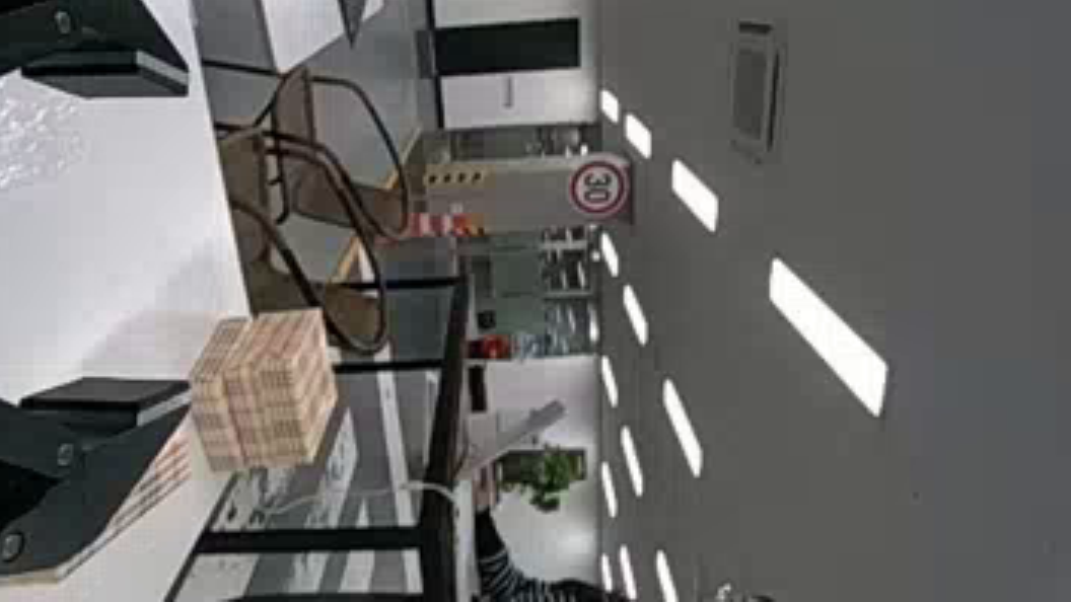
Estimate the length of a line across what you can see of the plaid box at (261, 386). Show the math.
True size: about 13.8 cm
Edges: (255, 316), (269, 468)
Size in the image = sqrt((269 - 255)^2 + (468 - 316)^2) = 153 px
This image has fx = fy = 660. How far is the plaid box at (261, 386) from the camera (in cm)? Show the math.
Depth = focal length * true size / size in the image = 660 * 13.8 / 153 = 59.5 cm
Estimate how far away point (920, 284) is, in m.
2.610
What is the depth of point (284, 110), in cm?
198.1
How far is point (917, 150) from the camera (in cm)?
256.5
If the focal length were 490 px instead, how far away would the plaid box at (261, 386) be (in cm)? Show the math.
Depth = focal length * true size / size in the image = 490 * 13.8 / 153 = 44.2 cm
